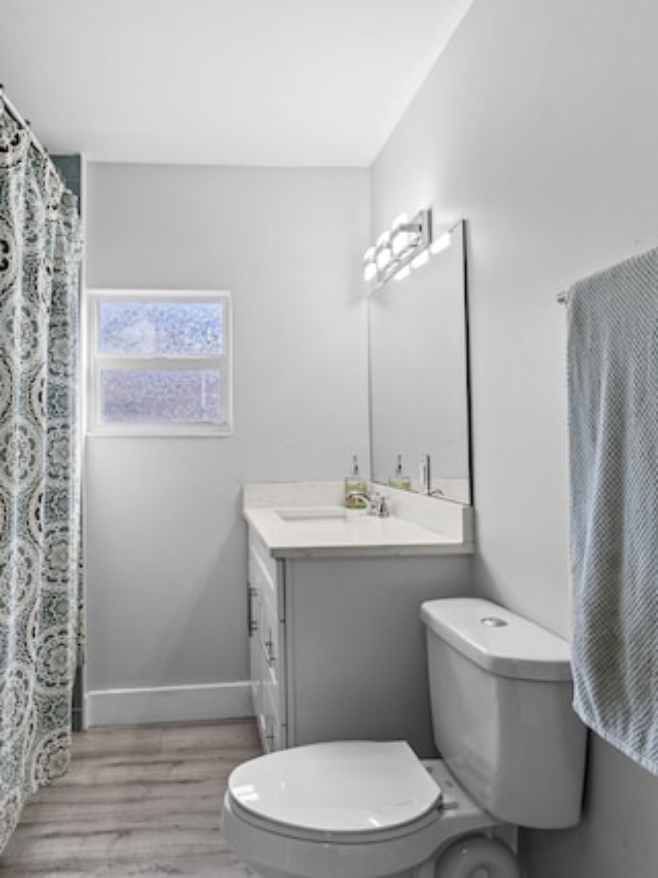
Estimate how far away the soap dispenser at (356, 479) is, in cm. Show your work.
Edges: (355, 455), (355, 509)
Real size ~ 24.0 cm
Size in pixels = 509 - 455 = 54 px
Focal length ~ 680 px
Depth = focal length * real size / size in pixels = 680 * 24.0 / 54 = 302.2 cm
